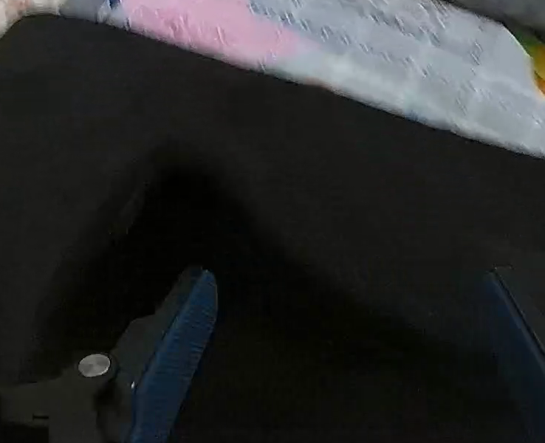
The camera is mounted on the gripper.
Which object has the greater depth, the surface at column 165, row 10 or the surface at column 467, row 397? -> The surface at column 165, row 10 is the farther one.
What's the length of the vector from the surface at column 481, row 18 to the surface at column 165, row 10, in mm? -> ~217 millimetres
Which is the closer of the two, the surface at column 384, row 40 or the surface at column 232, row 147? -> The closer one is the surface at column 232, row 147.
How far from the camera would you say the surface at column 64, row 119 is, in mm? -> Estimated at 205 millimetres.
